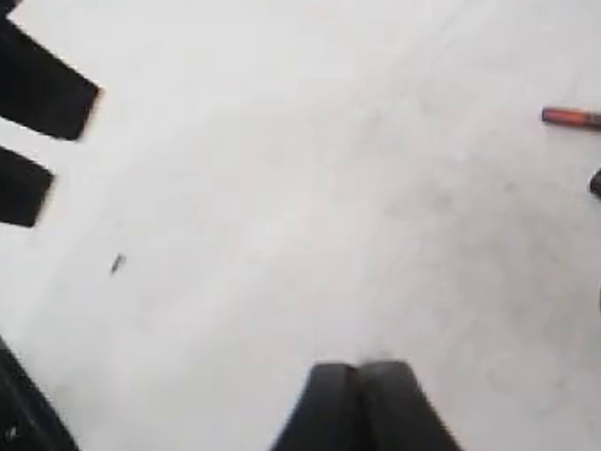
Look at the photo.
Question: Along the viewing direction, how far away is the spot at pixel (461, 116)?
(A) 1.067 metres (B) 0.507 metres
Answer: (B)

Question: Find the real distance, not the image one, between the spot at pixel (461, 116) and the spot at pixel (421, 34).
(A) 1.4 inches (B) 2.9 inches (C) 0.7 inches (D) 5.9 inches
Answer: (B)

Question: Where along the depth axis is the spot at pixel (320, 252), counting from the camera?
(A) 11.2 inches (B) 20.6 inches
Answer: (B)

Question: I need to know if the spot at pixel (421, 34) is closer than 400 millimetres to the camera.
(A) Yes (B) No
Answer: (B)

